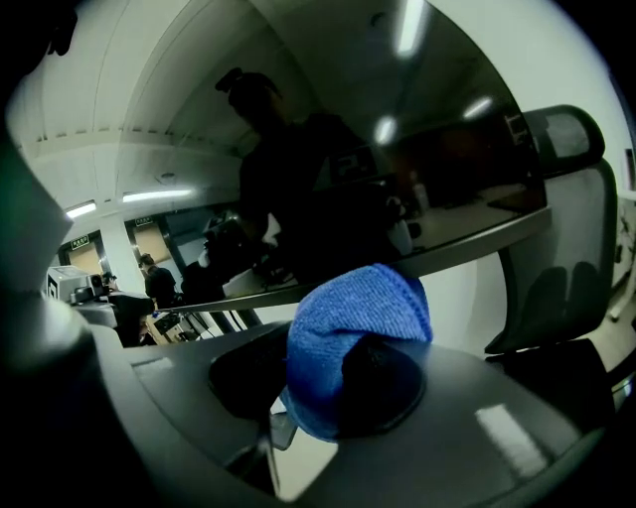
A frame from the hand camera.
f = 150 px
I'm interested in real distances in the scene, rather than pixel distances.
Measure how far point (257, 360) and point (262, 354) are from each other.
Answer: Point (257, 360) and point (262, 354) sit about 0.5 cm from each other.
What's the distance to point (257, 360) from the camera position?
Answer: The camera is separated from point (257, 360) by 6.6 cm.
Depth estimate for point (262, 354), please.
Answer: From the viewpoint of this photo, point (262, 354) is 7.0 cm away.
